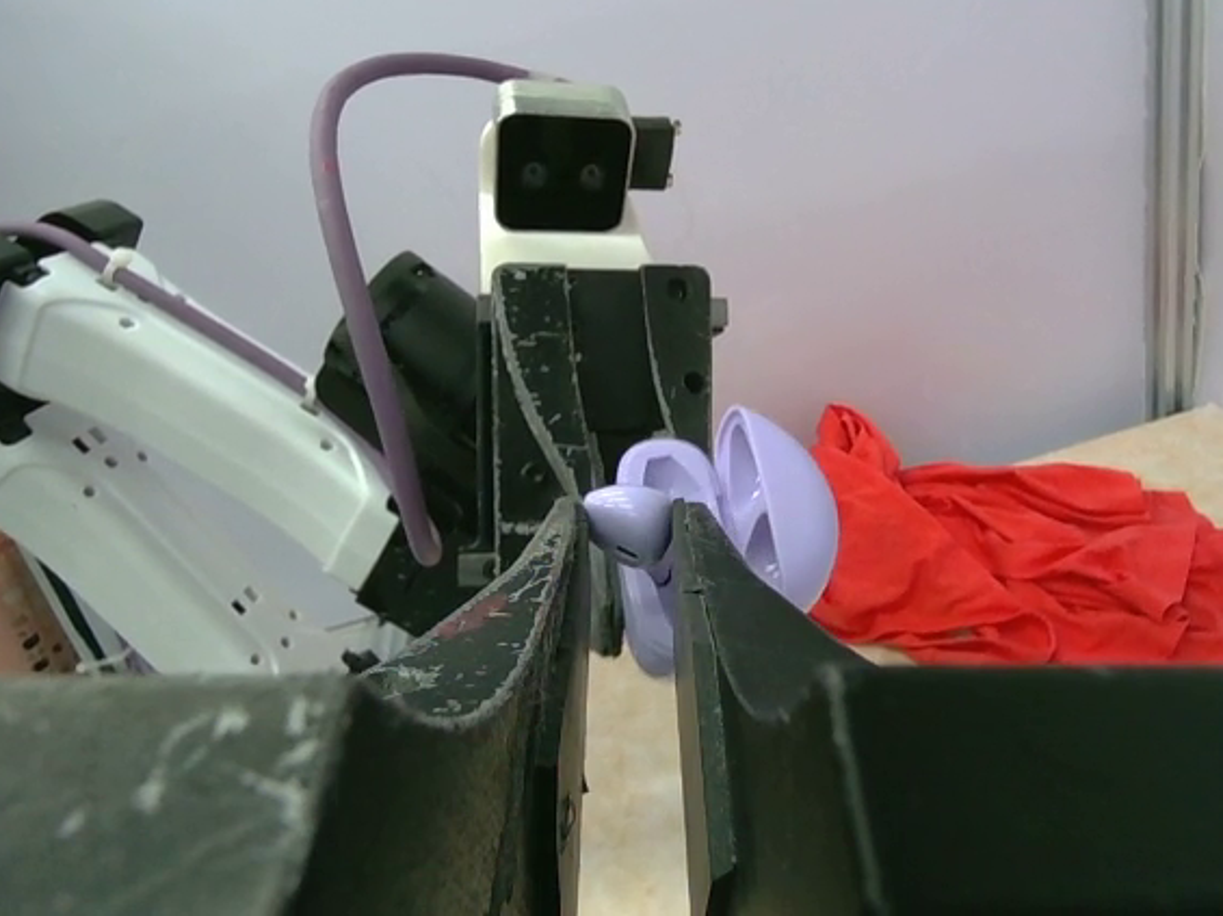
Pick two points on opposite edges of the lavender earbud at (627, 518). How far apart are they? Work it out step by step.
Real size ≈ 1.3 cm
Edge pixels: (627, 486), (627, 564)
Size in the image = 564 − 486 = 78 px
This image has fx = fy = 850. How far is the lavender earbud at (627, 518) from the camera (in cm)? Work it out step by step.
Depth = focal length × real size / size in the image = 850 × 1.3 / 78 = 14.2 cm
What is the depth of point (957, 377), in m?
0.810
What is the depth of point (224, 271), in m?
0.648
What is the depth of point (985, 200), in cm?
75.9
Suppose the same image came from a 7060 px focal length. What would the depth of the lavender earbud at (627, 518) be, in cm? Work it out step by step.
Depth = focal length × real size / size in the image = 7060 × 1.3 / 78 = 117.7 cm
